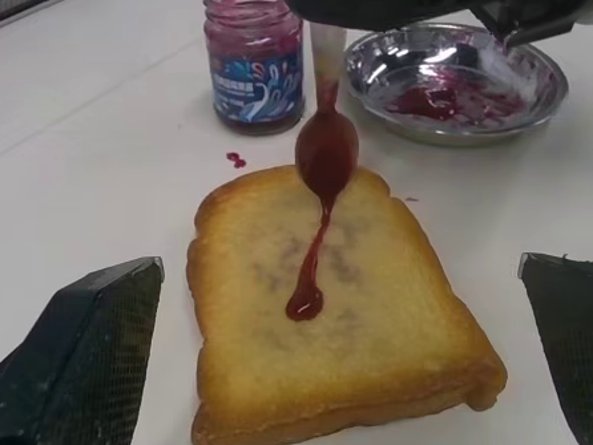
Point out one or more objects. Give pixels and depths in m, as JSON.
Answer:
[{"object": "spoon", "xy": [326, 144], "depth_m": 0.213}]

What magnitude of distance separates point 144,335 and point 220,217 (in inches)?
6.13

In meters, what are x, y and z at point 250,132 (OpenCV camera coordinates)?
(-0.028, -0.054, 0.323)

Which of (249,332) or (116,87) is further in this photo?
(116,87)

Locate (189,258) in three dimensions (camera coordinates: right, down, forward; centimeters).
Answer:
(-4.7, 1.6, 23.2)

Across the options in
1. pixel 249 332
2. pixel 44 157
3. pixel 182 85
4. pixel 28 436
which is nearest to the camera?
pixel 28 436

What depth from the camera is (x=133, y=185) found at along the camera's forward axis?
294mm

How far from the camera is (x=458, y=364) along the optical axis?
0.613 feet

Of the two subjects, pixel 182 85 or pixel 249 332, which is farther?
pixel 182 85

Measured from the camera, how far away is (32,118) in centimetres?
34.3

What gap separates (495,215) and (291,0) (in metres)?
0.164

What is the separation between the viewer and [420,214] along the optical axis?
27.3 cm

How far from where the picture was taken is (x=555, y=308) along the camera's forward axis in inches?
3.51

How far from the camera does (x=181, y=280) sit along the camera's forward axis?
9.66 inches

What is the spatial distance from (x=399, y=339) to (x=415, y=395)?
2.1cm

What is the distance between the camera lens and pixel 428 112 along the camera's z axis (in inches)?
13.21

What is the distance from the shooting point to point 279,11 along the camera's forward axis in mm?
279

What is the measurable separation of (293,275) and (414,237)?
58 mm
